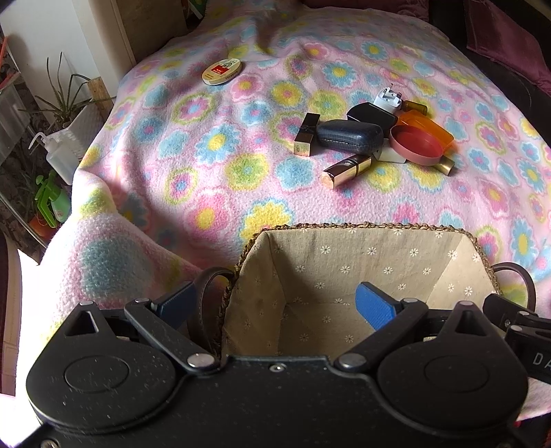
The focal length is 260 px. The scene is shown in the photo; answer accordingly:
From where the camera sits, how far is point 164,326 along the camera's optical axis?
7.6cm

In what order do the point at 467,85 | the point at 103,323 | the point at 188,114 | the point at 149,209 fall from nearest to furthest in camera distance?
the point at 103,323 → the point at 149,209 → the point at 188,114 → the point at 467,85

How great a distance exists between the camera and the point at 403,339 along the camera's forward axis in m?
0.072

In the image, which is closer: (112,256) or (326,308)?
(112,256)

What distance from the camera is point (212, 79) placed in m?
0.378

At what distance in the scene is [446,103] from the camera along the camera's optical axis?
36.5cm

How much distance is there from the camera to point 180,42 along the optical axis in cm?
49.4

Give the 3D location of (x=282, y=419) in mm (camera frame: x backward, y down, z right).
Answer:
(-42, 40, 1)

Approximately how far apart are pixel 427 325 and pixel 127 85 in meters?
0.579

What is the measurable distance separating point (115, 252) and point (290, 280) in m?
0.173

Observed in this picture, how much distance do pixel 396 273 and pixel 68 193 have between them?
77.6 centimetres

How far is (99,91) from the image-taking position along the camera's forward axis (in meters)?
0.436

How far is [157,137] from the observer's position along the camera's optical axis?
328mm

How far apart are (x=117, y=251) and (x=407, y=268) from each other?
0.260 metres

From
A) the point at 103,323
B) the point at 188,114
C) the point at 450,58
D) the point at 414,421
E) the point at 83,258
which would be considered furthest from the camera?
the point at 450,58

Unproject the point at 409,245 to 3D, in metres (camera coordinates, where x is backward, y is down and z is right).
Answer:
(-0.231, 0.020, 0.129)

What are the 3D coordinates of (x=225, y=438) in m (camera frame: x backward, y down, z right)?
(-0.036, 0.041, -0.010)

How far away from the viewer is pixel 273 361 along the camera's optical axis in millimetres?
61

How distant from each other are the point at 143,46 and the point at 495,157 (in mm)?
765

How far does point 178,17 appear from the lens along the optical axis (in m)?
0.556

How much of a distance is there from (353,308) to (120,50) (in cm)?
63.6

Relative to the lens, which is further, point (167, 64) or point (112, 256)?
point (167, 64)

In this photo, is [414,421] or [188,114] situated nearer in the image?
[414,421]
